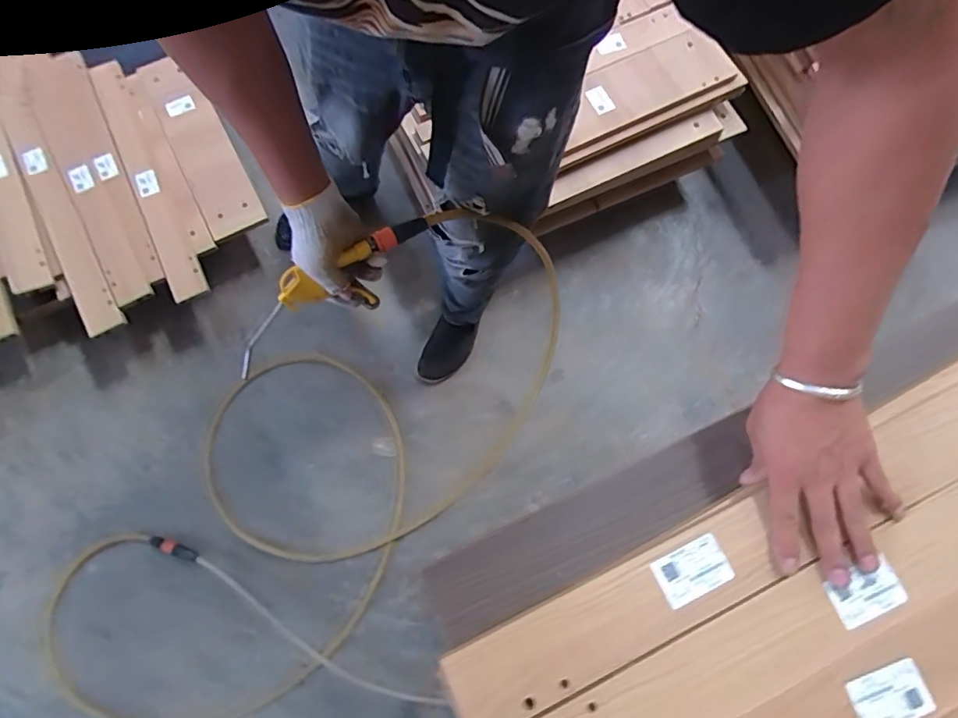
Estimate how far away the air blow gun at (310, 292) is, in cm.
67.1
